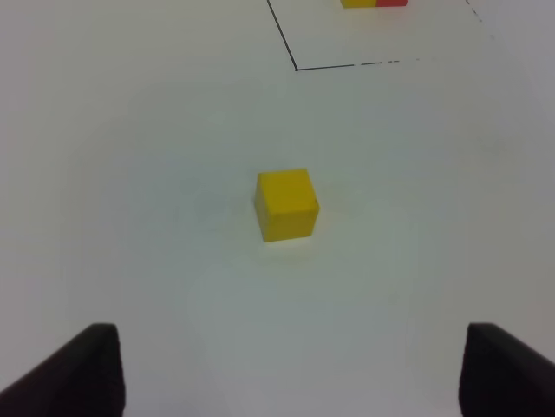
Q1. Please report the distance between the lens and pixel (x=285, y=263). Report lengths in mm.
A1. 374mm

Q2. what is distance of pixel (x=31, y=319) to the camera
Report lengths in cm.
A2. 33.0cm

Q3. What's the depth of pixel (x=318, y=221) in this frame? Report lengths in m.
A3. 0.401m

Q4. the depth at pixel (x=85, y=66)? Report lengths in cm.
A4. 47.6cm

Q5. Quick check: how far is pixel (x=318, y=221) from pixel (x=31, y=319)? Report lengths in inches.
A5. 8.1in

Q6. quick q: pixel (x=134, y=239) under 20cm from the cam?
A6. No

